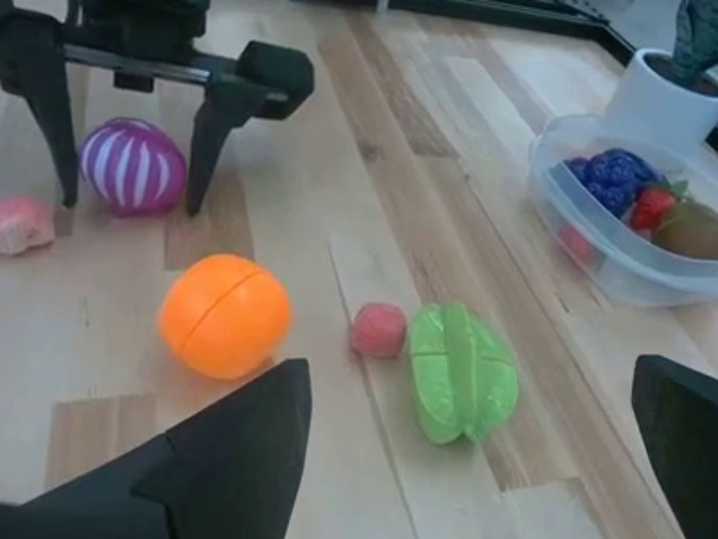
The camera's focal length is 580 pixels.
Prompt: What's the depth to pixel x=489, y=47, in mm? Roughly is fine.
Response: roughly 634 mm

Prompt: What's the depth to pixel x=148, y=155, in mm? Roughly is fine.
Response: roughly 309 mm

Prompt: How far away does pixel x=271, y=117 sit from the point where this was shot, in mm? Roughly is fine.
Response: roughly 379 mm

